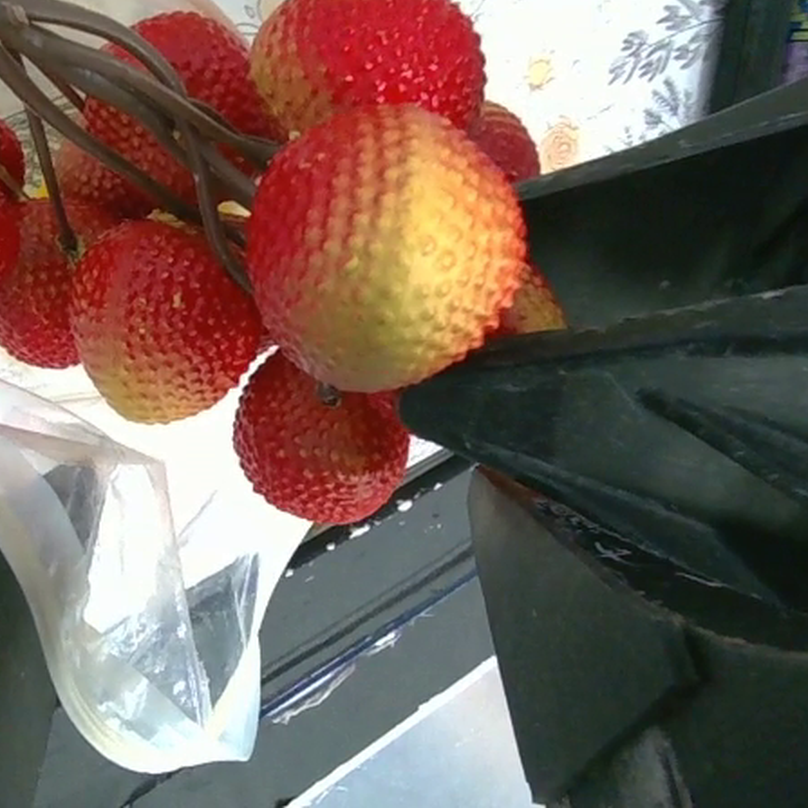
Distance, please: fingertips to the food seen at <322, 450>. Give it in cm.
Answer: 1
